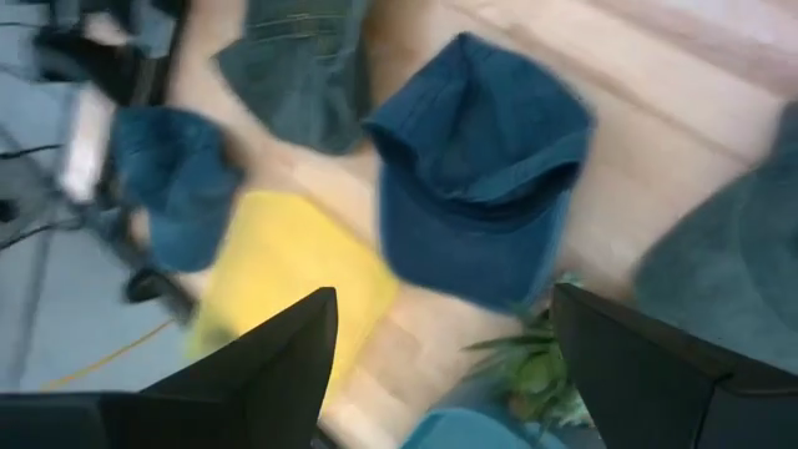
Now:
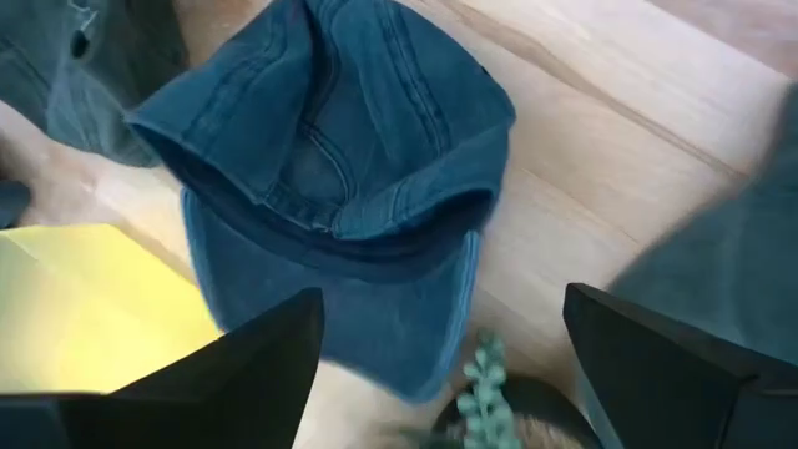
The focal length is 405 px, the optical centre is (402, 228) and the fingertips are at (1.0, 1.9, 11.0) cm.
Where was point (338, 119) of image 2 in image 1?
[475, 127]
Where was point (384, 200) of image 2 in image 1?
[506, 176]
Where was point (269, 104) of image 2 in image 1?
[440, 115]
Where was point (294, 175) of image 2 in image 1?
[442, 162]
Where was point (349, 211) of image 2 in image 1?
[478, 184]
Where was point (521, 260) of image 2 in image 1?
[594, 223]
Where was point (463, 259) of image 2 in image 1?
[558, 208]
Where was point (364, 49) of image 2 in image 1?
[500, 83]
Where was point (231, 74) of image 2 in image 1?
[422, 96]
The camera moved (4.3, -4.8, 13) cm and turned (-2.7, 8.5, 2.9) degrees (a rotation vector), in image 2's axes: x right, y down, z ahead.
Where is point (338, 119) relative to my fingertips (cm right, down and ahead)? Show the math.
In image 1: (475, 127)
Lens distortion: small
Without the rotation = (475, 127) rotated by (2.7, -8.5, -2.9) degrees = (409, 106)
Parallax in x = 409 - 338 = 71 px
Pixels from centre = 409 - 402 = 7 px
Depth = (focal length * move right - pixels from centre * move ahead) / parallax = (405 * 4.3 - 7 * 13) / 71 = (1741.5 - 91) / 71 = 1650.5 / 71 = 23.2 cm
Right of the camera = (x - centre x) * depth / focal length = (338 - 402) * 23.2 / 405 = -3.7 cm
Down from the camera = (y - centre y) * depth / focal length = (119 - 228) * 23.2 / 405 = -6.2 cm
Offset = (right, down, depth) - fingertips = (-3.7, -6.2, 23.2) - (1.0, 1.9, 11.0) = (-4.7, -8.1, 12.2) cm
Between the fingers? no
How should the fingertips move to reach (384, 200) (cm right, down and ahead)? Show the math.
In image 1: (506, 176)
Lens distortion: small
Without the rotation = (506, 176) rotated by (2.7, -8.5, -2.9) degrees = (441, 154)
Parallax in x = 441 - 384 = 57 px
Pixels from centre = 441 - 402 = 39 px
Depth = (focal length * move right - pixels from centre * move ahead) / parallax = (405 * 4.3 - 39 * 13) / 57 = (1741.5 - 507) / 57 = 1234.5 / 57 = 21.7 cm
Right of the camera = (x - centre x) * depth / focal length = (384 - 402) * 21.7 / 405 = -1.0 cm
Down from the camera = (y - centre y) * depth / focal length = (200 - 228) * 21.7 / 405 = -1.5 cm
Offset = (right, down, depth) - fingertips = (-1.0, -1.5, 21.7) - (1.0, 1.9, 11.0) = (-2.0, -3.4, 10.7) cm
Between the fingers? no
